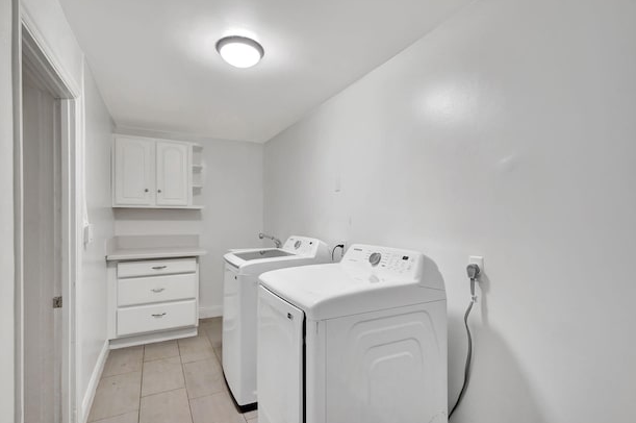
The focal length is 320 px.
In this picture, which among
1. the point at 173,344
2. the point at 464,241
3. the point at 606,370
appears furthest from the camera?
the point at 173,344

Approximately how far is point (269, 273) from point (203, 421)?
1115mm

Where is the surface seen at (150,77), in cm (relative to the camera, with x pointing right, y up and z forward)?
(-117, 94, 219)

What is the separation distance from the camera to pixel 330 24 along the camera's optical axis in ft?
5.22

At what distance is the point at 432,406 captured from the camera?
4.53 feet

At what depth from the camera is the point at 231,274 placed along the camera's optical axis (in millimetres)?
2212

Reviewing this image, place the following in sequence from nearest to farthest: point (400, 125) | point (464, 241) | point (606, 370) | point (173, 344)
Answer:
1. point (606, 370)
2. point (464, 241)
3. point (400, 125)
4. point (173, 344)

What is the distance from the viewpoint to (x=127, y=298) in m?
2.95

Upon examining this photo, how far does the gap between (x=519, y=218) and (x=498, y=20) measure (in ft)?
2.73

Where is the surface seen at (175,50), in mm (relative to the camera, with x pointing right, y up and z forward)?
(-836, 941, 1832)

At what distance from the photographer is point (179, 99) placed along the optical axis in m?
2.61

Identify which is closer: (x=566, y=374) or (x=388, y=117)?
(x=566, y=374)

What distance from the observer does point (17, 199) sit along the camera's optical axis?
90 cm

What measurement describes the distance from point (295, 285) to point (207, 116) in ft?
7.56

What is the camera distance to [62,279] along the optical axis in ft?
5.18

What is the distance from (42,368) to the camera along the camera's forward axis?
5.14 feet

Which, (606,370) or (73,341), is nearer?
(606,370)

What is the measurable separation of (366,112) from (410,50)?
466mm

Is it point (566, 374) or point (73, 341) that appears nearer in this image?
point (566, 374)

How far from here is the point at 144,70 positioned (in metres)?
2.08

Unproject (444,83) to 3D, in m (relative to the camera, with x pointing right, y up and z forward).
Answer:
(0.63, 0.63, 1.57)

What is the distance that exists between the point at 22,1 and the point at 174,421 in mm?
2157

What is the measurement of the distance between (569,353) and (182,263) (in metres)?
3.06
